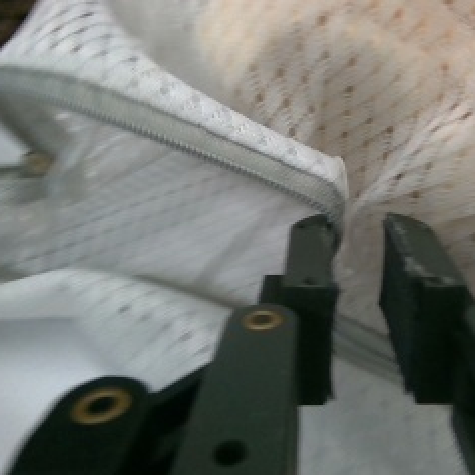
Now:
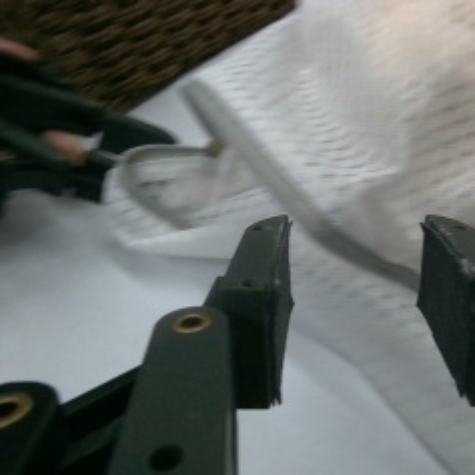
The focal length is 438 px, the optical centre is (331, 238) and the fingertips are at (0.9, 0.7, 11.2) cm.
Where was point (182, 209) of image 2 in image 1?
out of view
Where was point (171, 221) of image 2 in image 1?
out of view
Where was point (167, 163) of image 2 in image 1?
out of view
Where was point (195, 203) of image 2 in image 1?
[13, 244]
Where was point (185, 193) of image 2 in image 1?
out of view
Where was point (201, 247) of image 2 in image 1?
[34, 301]
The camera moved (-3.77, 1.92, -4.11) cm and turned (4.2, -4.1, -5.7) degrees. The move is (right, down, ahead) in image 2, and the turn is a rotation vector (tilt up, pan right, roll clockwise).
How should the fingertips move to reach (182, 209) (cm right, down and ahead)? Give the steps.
In image 1: out of view, so can't triangulate
Depth ~ 20.9 cm
Right of the camera = (x - centre x) * depth / focal length = (182 - 331) * 20.9 / 438 = -7.1 cm
Down from the camera = (y - centre y) * depth / focal length = (209 - 238) * 20.9 / 438 = -1.4 cm
From the fingertips = (right, down, depth) - fingertips = (-7.1, -1.4, 20.9) - (0.9, 0.7, 11.2) = (-8.0, -2.1, 9.7) cm
Would closing now pinch that exact spot? no
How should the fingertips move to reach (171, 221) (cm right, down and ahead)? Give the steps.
In image 1: out of view, so can't triangulate
Depth ~ 20.5 cm
Right of the camera = (x - centre x) * depth / focal length = (171 - 331) * 20.5 / 438 = -7.5 cm
Down from the camera = (y - centre y) * depth / focal length = (221 - 238) * 20.5 / 438 = -0.8 cm
From the fingertips = (right, down, depth) - fingertips = (-7.5, -0.8, 20.5) - (0.9, 0.7, 11.2) = (-8.4, -1.5, 9.3) cm
Would closing now pinch that exact spot? no
